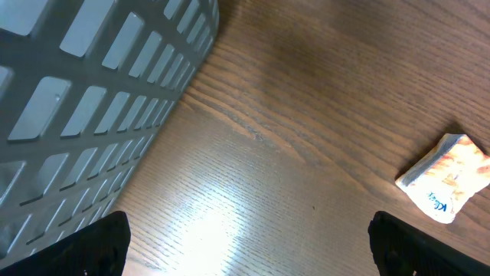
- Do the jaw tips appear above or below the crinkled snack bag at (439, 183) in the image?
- The jaw tips appear below the crinkled snack bag at (439, 183) in the image.
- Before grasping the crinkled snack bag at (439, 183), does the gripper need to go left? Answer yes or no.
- no
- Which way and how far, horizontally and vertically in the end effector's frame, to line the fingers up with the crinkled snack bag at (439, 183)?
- The gripper should go 18.2 centimetres to the right and 6.8 centimetres down.
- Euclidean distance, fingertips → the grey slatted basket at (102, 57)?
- Approximately 10.0 centimetres.
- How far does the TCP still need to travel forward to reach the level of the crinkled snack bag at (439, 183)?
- Around 11.9 centimetres to go.
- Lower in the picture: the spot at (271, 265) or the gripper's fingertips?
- The spot at (271, 265) is lower in the picture.
